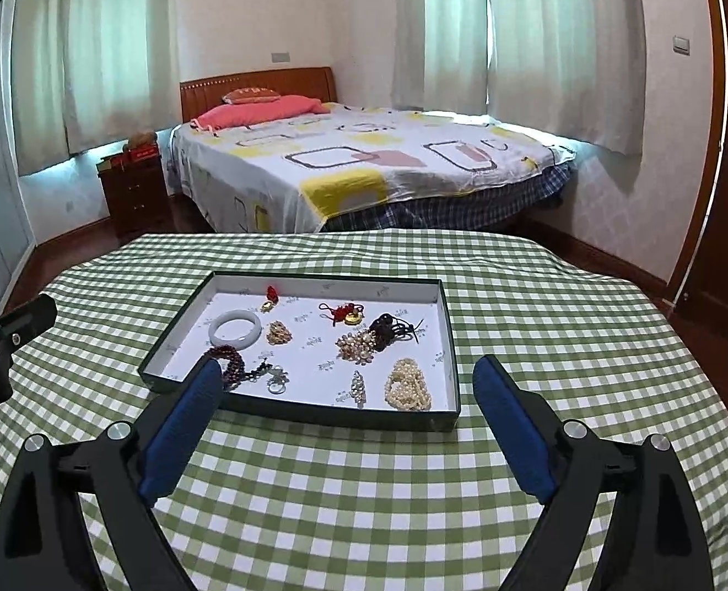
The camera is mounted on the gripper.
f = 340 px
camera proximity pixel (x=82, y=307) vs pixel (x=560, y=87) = pixel (x=82, y=307)
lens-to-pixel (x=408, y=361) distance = 36cm
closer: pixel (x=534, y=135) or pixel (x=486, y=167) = pixel (x=486, y=167)
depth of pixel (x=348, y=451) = 28cm
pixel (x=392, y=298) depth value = 46cm
